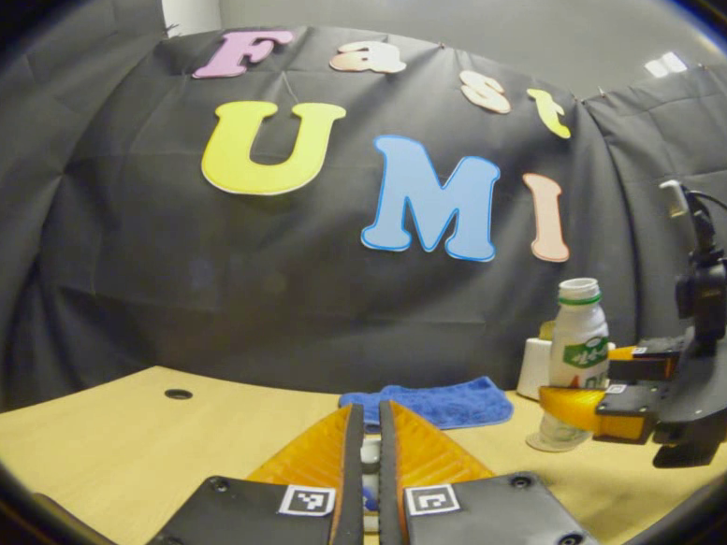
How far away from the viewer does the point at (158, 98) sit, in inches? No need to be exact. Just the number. 23
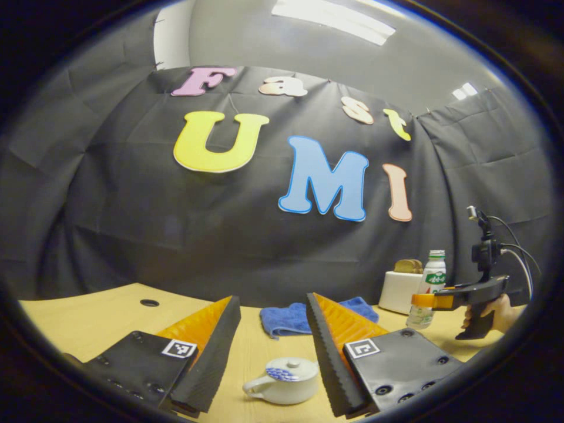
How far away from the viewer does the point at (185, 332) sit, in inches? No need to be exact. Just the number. 3
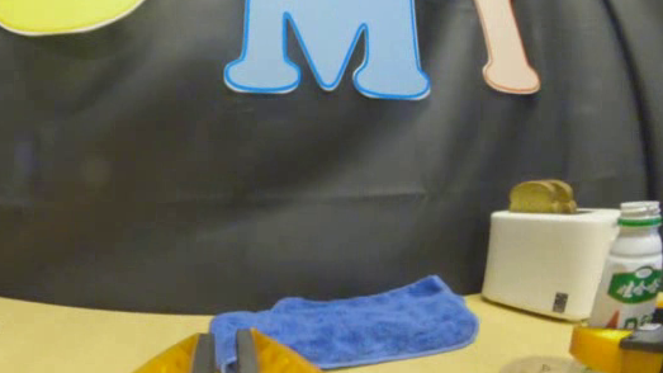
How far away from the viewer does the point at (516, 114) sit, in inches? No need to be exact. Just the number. 30
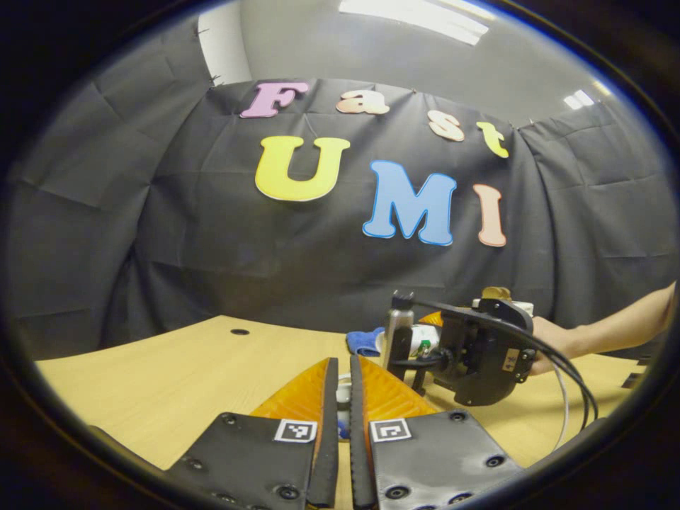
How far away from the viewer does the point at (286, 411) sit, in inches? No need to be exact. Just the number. 3
